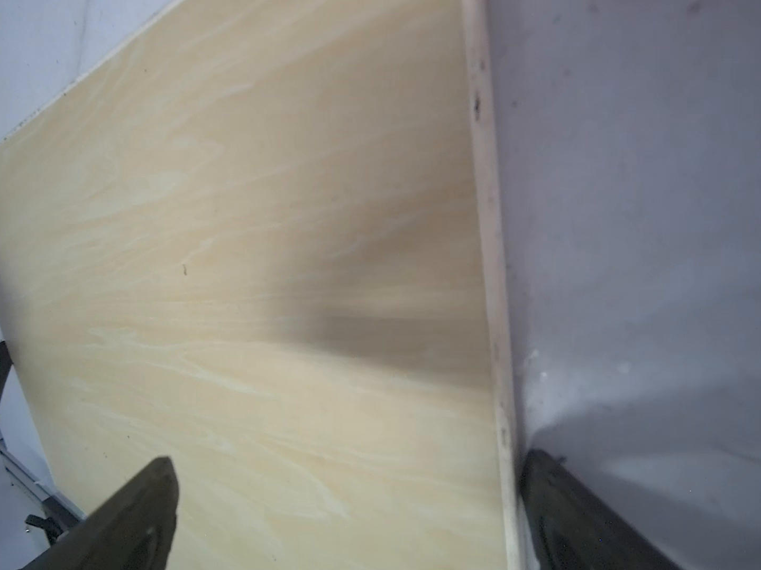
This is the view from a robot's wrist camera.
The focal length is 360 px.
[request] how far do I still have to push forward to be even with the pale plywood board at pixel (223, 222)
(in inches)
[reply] 2.4
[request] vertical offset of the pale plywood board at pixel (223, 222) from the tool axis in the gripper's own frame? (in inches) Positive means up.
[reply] 1.8
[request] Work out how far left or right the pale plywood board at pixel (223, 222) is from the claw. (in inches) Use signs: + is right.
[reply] -1.7
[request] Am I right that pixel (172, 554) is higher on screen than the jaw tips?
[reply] no
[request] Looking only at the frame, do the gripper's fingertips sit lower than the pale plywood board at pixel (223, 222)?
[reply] yes
